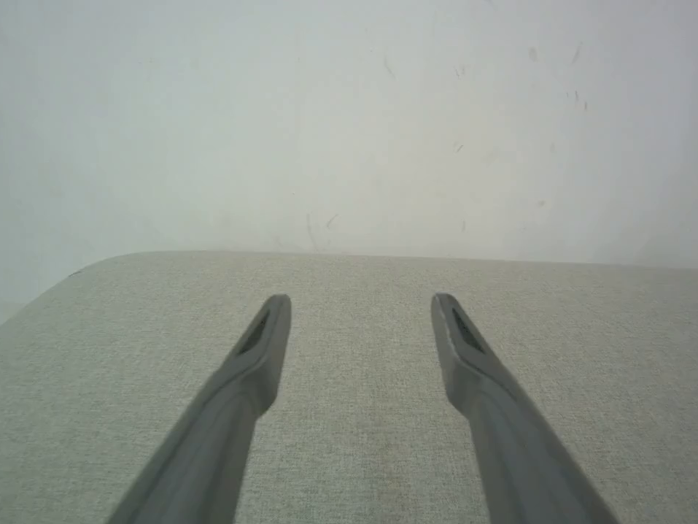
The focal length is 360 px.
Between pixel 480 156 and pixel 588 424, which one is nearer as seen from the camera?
pixel 588 424

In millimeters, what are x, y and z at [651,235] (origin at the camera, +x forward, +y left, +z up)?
(606, -555, 48)

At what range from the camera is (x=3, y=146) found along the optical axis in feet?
1.947

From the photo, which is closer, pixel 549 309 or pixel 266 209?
pixel 549 309

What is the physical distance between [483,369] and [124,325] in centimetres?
35.6

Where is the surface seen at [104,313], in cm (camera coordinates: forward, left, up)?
(36.0, 23.9, -5.0)

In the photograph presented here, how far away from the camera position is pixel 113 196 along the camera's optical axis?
0.631 meters

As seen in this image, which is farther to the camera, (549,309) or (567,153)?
(567,153)

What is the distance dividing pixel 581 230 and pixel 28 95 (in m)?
0.934

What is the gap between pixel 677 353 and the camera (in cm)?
28.0

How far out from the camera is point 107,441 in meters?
0.231

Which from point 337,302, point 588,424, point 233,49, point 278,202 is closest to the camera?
point 588,424

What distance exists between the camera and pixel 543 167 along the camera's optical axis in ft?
1.825

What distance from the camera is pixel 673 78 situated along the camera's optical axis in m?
0.472

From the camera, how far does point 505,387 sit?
7.1cm

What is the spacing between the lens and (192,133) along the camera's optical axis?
0.565 meters

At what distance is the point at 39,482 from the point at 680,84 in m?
0.826

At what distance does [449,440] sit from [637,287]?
12.89 inches

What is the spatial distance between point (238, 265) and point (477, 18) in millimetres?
454

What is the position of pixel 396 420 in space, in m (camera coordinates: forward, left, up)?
(0.235, -0.031, -0.104)

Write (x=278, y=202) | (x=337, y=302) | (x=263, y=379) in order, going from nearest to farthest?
(x=263, y=379) < (x=337, y=302) < (x=278, y=202)

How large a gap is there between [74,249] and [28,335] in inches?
17.14

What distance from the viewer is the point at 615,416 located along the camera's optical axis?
229 millimetres
